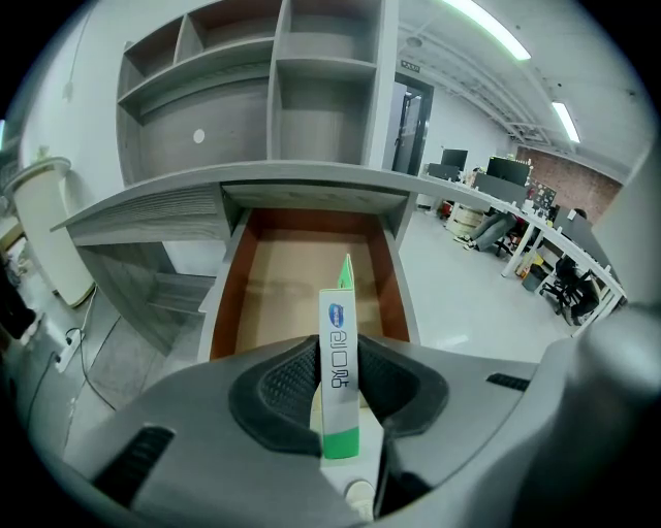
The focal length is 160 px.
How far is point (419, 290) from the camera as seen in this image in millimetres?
1055

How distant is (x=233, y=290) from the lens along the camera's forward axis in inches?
6.07

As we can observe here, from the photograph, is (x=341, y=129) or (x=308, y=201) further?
(x=341, y=129)

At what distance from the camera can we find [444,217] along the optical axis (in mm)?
2730

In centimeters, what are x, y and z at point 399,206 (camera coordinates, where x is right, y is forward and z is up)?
(8.5, 17.9, 6.8)

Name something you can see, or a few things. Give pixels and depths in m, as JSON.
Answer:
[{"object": "small box", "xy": [338, 355], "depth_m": 0.096}, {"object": "drawer", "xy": [294, 278], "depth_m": 0.207}]

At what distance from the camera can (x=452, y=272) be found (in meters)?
1.254

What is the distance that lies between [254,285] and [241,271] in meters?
0.029

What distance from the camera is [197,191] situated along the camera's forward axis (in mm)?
133

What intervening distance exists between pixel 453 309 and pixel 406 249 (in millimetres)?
759

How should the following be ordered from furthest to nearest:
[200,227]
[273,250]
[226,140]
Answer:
[226,140]
[273,250]
[200,227]

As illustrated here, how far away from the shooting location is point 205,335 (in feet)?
0.346

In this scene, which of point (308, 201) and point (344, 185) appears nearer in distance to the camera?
point (344, 185)

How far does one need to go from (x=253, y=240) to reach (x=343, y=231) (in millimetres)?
143

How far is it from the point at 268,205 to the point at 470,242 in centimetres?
254.4

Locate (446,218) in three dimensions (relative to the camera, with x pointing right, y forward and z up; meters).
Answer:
(2.358, 2.701, 0.886)

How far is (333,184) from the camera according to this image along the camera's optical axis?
15.1 cm

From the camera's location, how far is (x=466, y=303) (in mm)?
971
